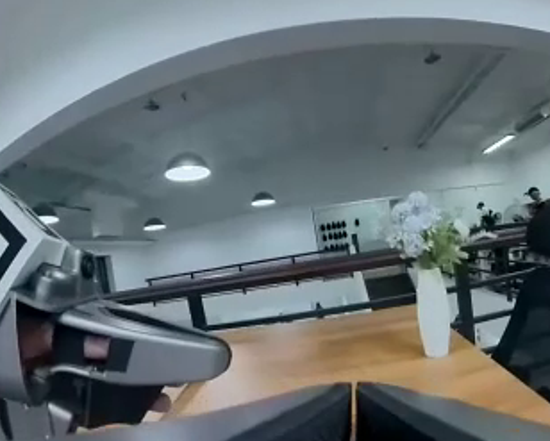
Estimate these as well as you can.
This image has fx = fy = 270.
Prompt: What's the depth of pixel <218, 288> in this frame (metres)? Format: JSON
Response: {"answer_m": 1.243}

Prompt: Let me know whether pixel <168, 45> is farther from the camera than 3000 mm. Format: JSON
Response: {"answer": false}

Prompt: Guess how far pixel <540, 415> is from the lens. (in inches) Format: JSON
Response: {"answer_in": 8.7}

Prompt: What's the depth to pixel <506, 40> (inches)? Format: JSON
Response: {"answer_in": 42.5}

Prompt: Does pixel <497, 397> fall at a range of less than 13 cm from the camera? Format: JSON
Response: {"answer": false}

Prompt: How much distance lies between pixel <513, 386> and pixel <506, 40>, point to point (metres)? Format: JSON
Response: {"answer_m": 1.870}

